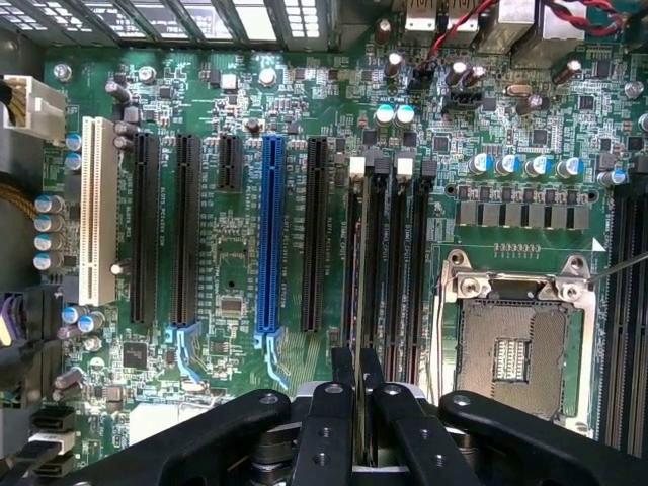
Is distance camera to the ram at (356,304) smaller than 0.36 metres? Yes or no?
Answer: Yes.
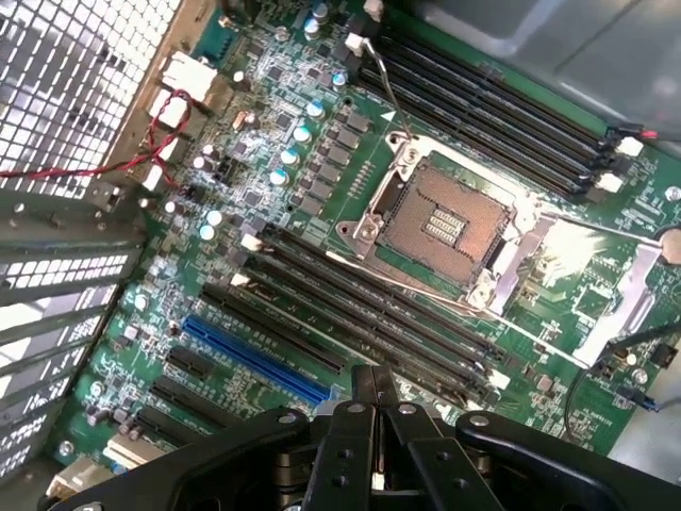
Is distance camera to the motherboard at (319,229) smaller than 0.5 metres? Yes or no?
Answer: Yes.
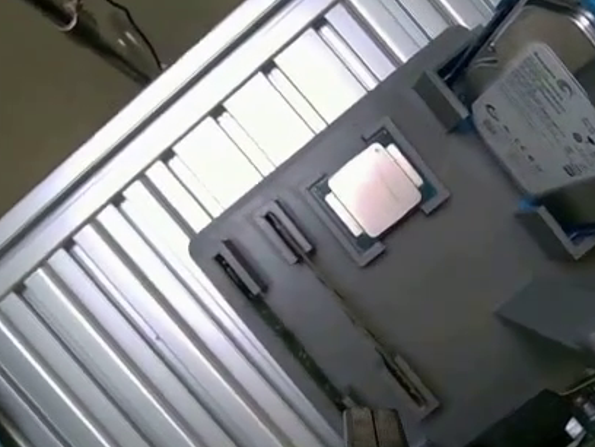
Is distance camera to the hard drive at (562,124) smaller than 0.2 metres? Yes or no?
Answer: No.
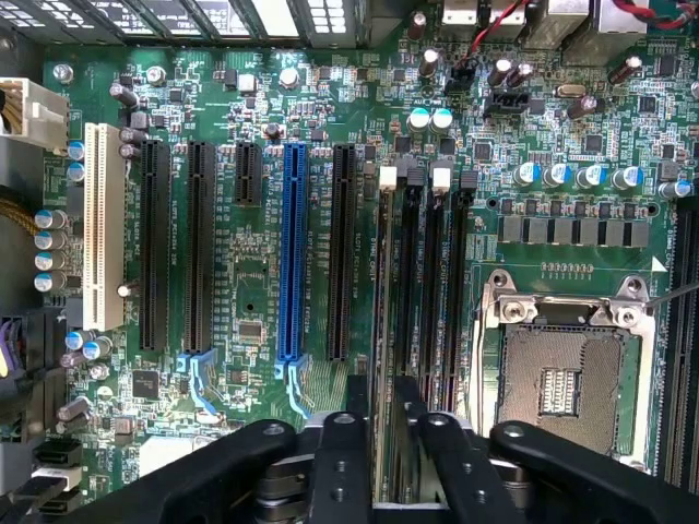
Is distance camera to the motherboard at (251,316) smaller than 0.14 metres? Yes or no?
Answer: No.
